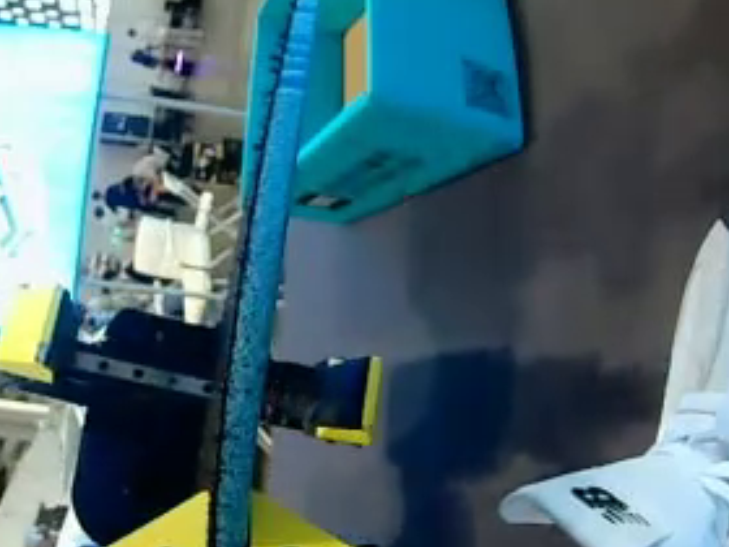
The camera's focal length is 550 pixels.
* **nearest pick (the spot at pixel [391, 74], the spot at pixel [329, 511]):** spot at pixel [391, 74]
* **line length the spot at pixel [193, 454] to the spot at pixel [391, 74] (m):** 0.281
* **the spot at pixel [157, 423] distance from lens (m):** 0.207
* **viewer distance to the spot at pixel [193, 454] (m):** 0.209
